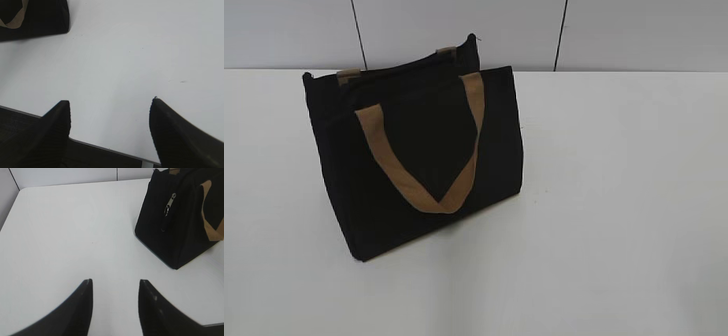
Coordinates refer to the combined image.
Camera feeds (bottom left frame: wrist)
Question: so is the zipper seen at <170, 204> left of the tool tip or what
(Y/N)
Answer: N

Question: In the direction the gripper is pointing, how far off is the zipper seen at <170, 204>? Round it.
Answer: About 26 cm.

